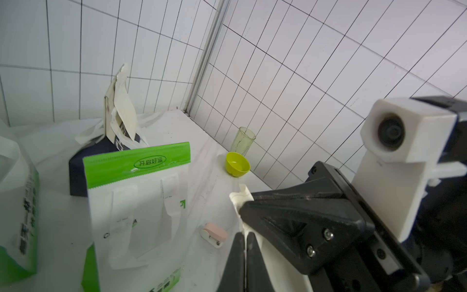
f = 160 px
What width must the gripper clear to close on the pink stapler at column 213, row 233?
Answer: Looks like 2.4 in.
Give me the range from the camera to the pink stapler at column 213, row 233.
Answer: It's roughly 16.8 in from the lens.
